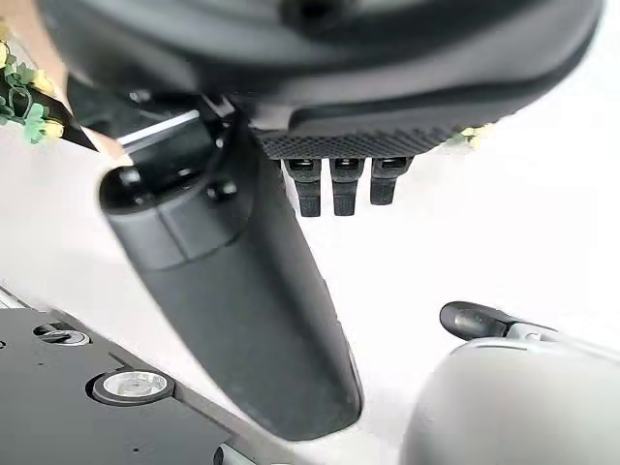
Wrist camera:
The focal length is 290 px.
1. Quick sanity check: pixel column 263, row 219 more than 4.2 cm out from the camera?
Yes
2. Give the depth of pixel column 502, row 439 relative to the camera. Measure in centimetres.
Close to 15.3 cm.
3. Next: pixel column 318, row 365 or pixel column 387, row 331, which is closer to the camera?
Pixel column 318, row 365, I think.
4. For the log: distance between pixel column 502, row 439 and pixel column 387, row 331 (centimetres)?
About 40.6 cm.
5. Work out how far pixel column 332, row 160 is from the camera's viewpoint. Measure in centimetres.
Approximately 13.3 cm.
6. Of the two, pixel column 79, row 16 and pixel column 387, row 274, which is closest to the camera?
I'd say pixel column 79, row 16.
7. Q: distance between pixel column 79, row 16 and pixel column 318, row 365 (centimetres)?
About 7.9 cm apart.
